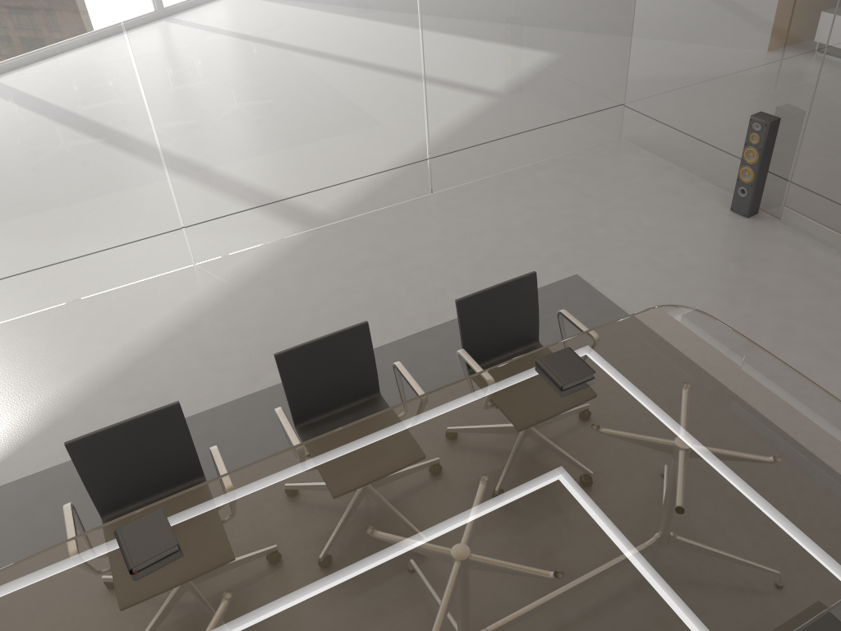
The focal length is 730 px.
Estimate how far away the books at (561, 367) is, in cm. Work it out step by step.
Endpoints: (546, 355), (580, 388)
True size ≈ 18.6 cm
Size in pixels = √((580 - 546)² + (388 - 355)²) = 47 px
Depth = focal length × true size / size in pixels = 730 × 18.6 / 47 = 288.9 cm
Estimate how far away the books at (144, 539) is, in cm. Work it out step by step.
Endpoints: (122, 557), (173, 532)
True size ≈ 18.2 cm
Size in pixels = √((173 - 122)² + (557 - 532)²) = 57 px
Depth = focal length × true size / size in pixels = 730 × 18.2 / 57 = 233.1 cm
